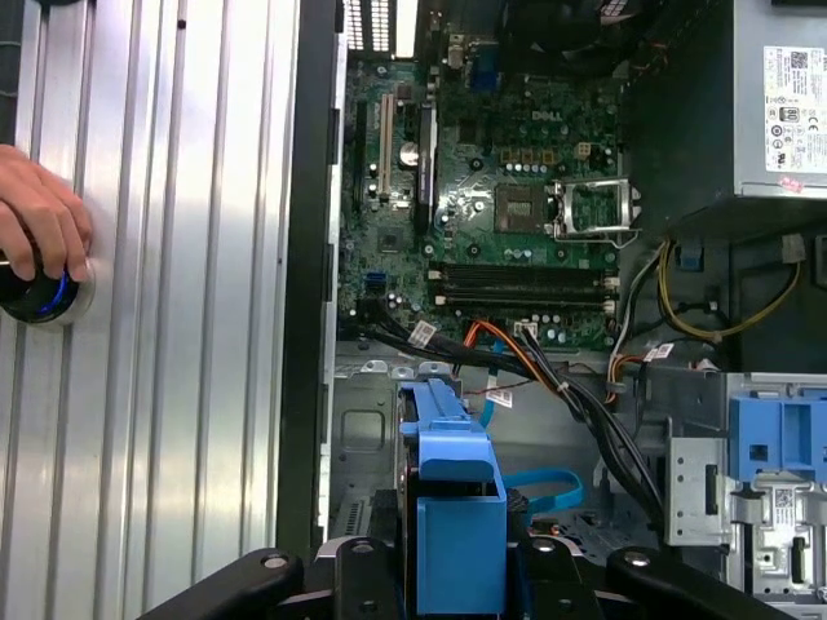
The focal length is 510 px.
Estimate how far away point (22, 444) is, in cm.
43.7
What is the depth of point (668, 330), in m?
0.45
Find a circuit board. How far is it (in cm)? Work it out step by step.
Position in the image: (530, 134)
Edges: (473, 316), (487, 92)
Apparent size = sqrt((487 - 473)^2 + (316 - 92)^2) = 224 px
Physical size: about 19.8 cm
Distance = focal length * physical size / apparent size = 510 * 19.8 / 224 = 45.1 cm
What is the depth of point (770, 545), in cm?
29.2
